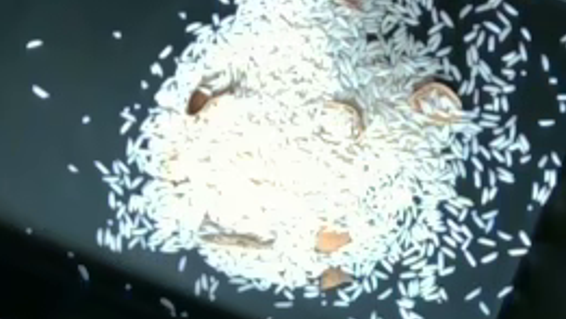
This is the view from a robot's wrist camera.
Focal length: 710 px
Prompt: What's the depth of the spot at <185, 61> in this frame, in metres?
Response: 0.26 metres

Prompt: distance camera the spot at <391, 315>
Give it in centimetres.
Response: 26 centimetres

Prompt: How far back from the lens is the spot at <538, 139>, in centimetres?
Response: 26 centimetres

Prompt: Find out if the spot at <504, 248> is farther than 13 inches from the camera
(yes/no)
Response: no

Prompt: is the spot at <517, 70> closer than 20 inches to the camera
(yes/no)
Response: yes

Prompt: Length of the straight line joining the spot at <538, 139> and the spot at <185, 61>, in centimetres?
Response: 13 centimetres

